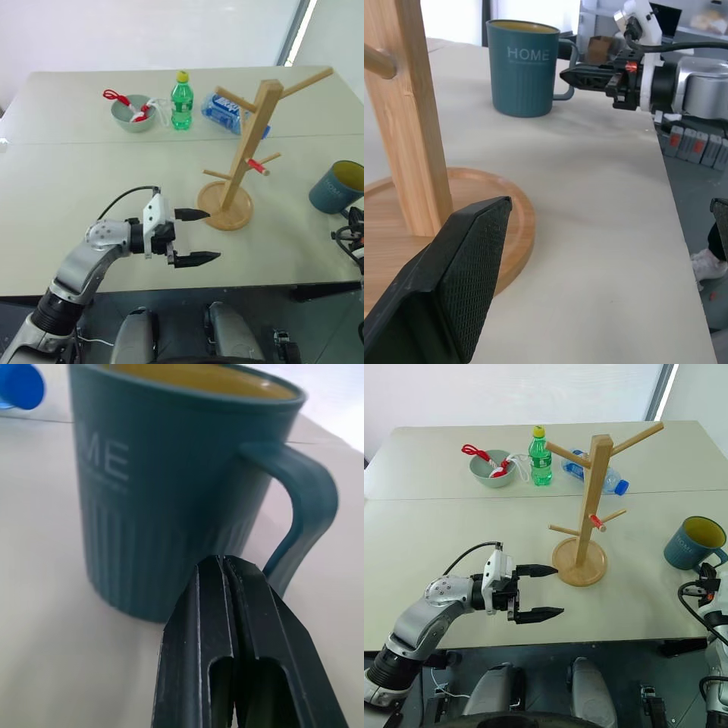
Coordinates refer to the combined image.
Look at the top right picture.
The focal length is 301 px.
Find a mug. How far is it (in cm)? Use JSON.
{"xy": [523, 68], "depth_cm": 33.8}
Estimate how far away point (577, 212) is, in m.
0.246
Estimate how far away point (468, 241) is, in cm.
6.9
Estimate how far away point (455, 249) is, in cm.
6.4
